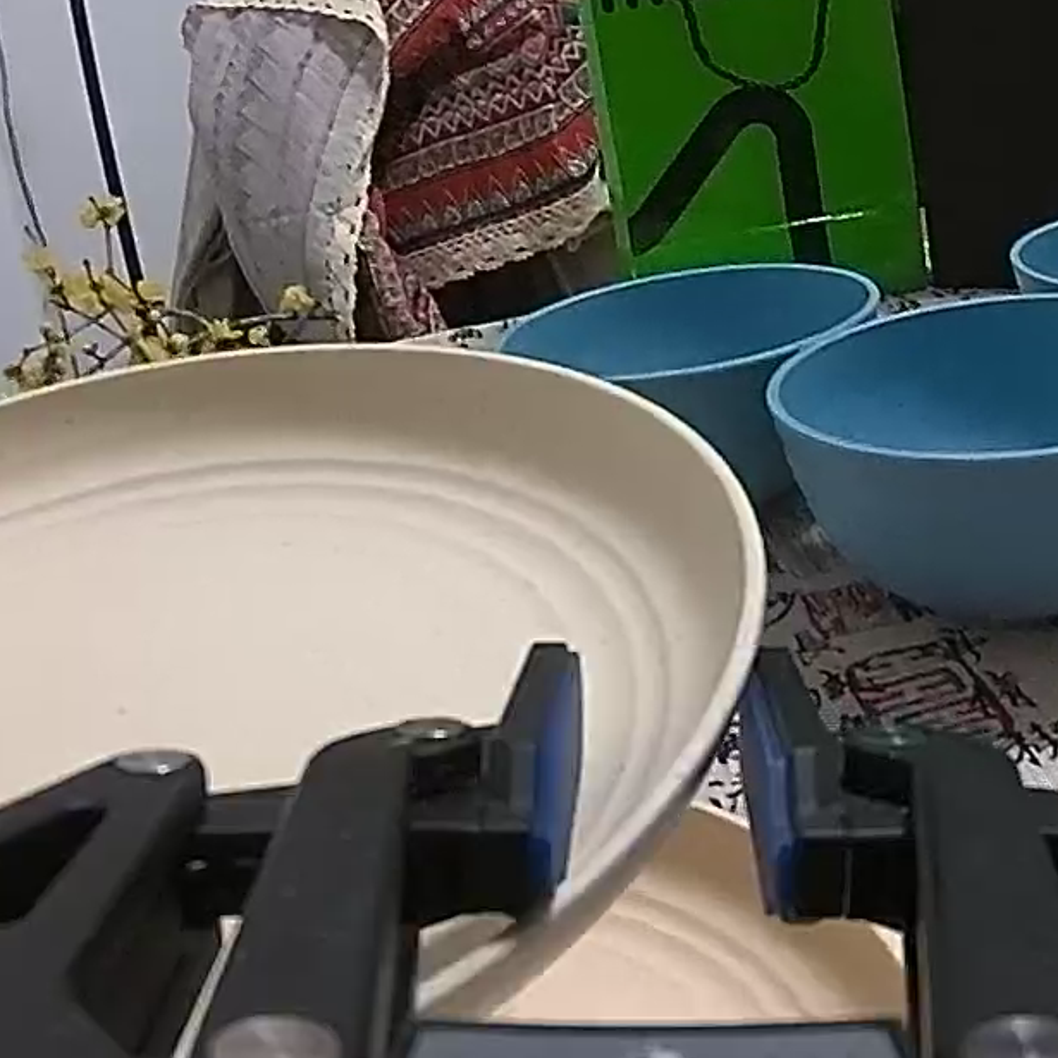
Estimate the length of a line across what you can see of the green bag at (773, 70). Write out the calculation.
True size ≈ 17.7 cm
Edge pixels: (595, 94), (897, 55)
Apparent size = sqrt((897 - 595)^2 + (94 - 55)^2) = 305 px
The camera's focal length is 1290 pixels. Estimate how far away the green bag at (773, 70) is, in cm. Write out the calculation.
Distance = focal length * true size / apparent size = 1290 * 17.7 / 305 = 74.9 cm
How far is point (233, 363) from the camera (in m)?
0.230
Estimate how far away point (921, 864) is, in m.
0.079
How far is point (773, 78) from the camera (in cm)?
72.0
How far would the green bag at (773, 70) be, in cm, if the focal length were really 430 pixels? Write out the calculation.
Distance = focal length * true size / apparent size = 430 * 17.7 / 305 = 25.0 cm
